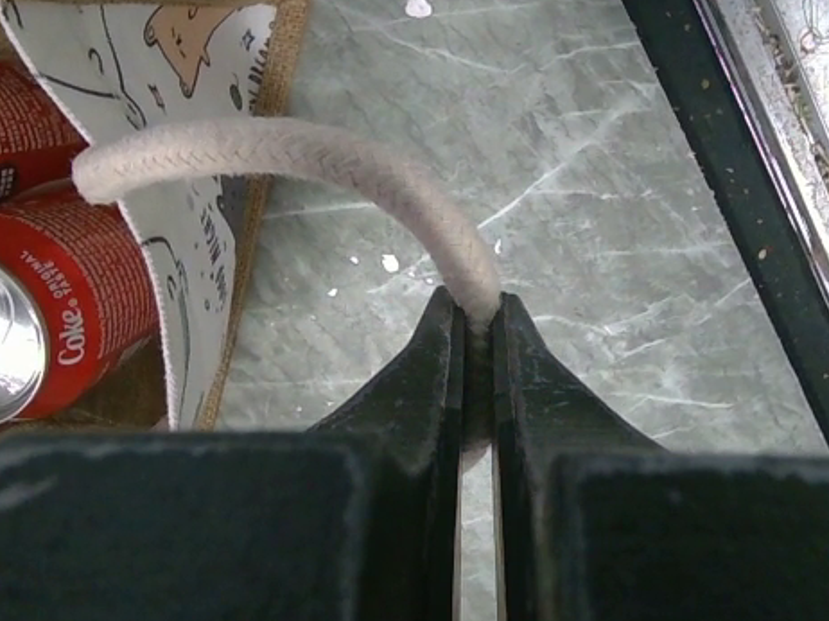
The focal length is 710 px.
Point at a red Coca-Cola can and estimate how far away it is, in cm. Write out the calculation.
Location: (36, 298)
Opposite edges: (11, 201), (46, 414)
Size in pixels = √((46 - 11)² + (414 - 201)²) = 216 px
Physical size ≈ 6.4 cm
Distance = focal length × physical size / size in pixels = 710 × 6.4 / 216 = 21.0 cm
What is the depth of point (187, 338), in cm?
18.8
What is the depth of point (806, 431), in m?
0.307
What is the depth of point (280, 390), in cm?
31.6
